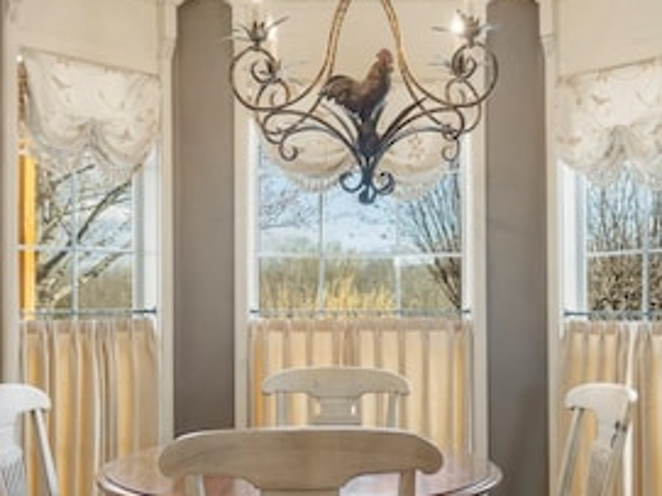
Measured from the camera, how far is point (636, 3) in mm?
3321

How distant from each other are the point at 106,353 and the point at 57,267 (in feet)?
1.26

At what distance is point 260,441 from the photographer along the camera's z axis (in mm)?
1637

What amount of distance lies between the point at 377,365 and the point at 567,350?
0.76 metres

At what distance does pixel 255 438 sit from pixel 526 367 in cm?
207

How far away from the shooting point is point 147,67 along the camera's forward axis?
357cm

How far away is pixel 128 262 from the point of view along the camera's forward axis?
3.58 meters

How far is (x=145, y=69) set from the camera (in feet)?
11.7

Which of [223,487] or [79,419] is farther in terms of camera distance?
[79,419]

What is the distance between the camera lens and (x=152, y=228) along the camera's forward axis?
3.59 meters

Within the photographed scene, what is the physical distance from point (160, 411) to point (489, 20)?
207 centimetres

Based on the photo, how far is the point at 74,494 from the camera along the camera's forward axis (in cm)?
327

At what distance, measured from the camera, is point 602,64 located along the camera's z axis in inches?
133

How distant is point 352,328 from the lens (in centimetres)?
354

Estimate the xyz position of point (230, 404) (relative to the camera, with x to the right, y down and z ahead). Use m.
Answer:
(-0.40, 0.64, 3.54)

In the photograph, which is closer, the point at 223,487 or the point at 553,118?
the point at 223,487

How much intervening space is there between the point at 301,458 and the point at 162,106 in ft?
7.39

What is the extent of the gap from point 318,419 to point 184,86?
59.3 inches

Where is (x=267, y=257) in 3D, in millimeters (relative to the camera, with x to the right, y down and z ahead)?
(-263, 45, 3684)

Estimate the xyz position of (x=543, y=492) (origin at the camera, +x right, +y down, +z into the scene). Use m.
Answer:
(0.85, 0.98, 3.43)
